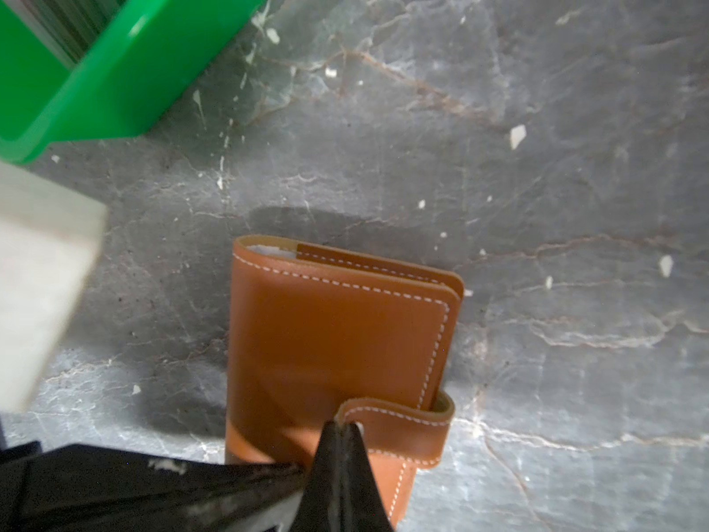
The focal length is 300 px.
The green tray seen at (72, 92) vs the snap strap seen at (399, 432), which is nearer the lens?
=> the green tray
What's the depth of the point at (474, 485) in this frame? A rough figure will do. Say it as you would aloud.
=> one hundred twenty-four millimetres
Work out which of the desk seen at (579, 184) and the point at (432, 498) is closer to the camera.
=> the desk seen at (579, 184)
